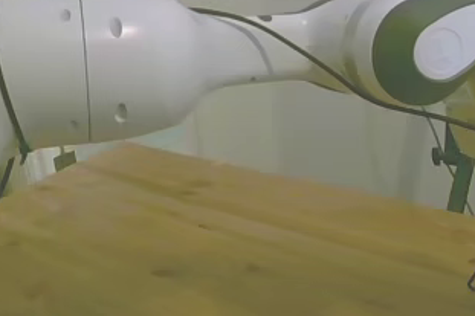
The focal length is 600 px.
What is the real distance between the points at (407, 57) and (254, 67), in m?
0.141
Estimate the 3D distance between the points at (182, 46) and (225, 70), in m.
0.119
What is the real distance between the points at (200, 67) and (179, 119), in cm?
4.0
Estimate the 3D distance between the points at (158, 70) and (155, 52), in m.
0.012
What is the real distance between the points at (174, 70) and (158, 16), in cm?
3.8
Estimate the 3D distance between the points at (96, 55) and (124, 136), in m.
0.066
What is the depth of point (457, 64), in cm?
45.0
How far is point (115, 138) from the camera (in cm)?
41.2
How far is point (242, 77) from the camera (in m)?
0.533
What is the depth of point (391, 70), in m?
0.450
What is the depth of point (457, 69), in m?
0.451
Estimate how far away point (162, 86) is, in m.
0.395
